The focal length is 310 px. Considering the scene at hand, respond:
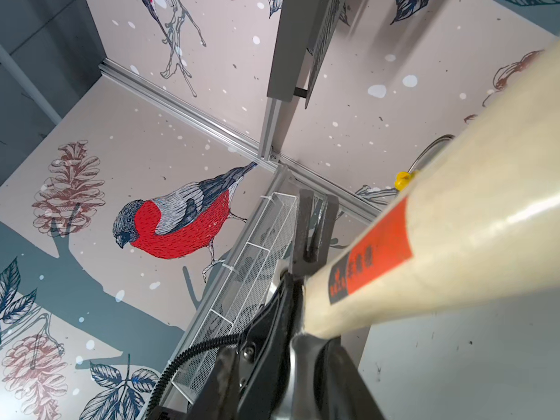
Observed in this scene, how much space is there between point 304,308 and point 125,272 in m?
0.704

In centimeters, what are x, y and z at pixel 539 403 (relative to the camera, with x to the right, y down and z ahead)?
(24.3, 16.8, 29.9)

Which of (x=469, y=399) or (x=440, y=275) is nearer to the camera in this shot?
(x=440, y=275)

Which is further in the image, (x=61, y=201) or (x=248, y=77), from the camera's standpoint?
(x=61, y=201)

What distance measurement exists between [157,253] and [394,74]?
2.118ft

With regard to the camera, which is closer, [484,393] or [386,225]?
[386,225]

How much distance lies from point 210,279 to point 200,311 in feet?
0.284

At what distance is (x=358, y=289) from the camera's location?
0.326ft

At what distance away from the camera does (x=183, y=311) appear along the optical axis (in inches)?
29.28

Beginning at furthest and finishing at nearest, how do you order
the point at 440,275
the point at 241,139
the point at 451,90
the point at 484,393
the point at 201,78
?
1. the point at 241,139
2. the point at 201,78
3. the point at 451,90
4. the point at 484,393
5. the point at 440,275

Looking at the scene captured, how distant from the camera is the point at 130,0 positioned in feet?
2.122

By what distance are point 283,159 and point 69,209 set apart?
0.556 metres

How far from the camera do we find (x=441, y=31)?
1.354ft

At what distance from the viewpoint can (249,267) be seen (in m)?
0.762

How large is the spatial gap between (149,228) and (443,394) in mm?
683

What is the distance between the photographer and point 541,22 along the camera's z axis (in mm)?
350

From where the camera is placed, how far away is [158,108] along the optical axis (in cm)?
87.9

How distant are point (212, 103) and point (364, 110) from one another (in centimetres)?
41.2

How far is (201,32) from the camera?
2.054 ft

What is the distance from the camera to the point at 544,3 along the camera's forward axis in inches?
13.22

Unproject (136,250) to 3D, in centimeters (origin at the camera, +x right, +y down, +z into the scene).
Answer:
(-35.4, 9.0, 76.8)

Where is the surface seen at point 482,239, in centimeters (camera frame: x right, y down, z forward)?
(3.5, 0.5, 5.3)

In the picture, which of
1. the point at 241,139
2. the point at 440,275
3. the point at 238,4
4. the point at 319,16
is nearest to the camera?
the point at 440,275
